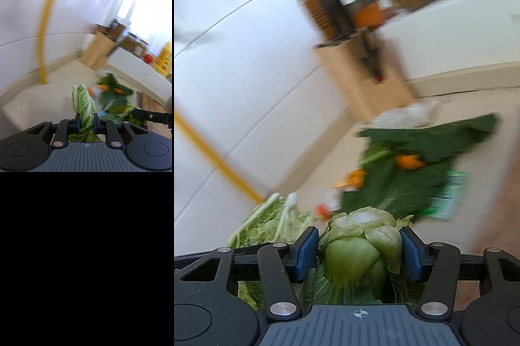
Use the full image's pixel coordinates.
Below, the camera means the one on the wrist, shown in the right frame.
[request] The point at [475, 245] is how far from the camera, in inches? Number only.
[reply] 8.1
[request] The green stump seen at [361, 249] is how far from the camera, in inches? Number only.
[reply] 4.3
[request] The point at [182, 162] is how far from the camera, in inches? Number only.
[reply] 18.5
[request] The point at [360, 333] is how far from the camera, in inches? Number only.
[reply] 1.9
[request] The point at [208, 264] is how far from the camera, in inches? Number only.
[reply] 3.1
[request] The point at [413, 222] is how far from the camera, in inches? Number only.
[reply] 12.0
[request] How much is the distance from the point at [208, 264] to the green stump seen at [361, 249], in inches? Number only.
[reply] 2.5
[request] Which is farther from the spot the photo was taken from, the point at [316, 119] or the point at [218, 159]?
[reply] point at [316, 119]
